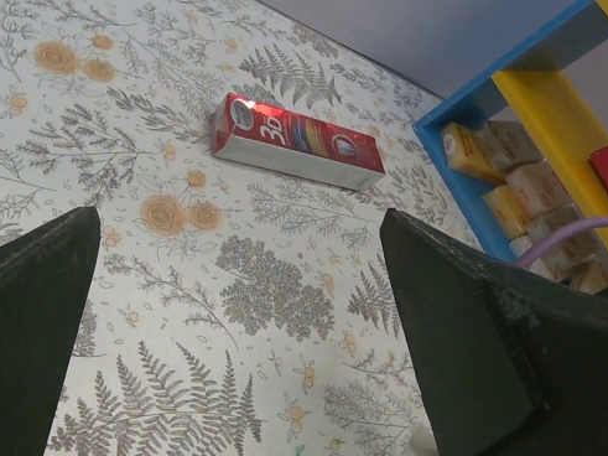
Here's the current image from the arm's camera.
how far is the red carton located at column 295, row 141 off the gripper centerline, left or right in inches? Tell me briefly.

2.0in right, more or less.

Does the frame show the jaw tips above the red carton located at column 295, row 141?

No.

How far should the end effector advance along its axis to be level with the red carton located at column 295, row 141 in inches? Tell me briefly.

10.2in or so.

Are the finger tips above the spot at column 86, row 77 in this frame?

No.

